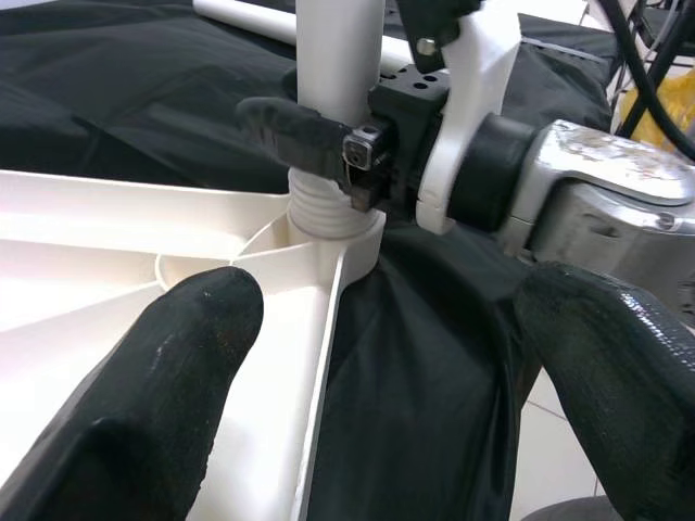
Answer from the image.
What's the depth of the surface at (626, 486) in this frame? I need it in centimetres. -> 6.7 cm
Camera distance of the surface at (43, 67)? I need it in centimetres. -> 36.1 cm
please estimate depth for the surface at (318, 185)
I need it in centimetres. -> 20.1 cm
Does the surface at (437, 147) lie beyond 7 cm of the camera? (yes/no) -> Yes
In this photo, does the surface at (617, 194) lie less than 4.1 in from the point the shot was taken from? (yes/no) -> No
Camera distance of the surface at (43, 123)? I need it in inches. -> 12.1 in
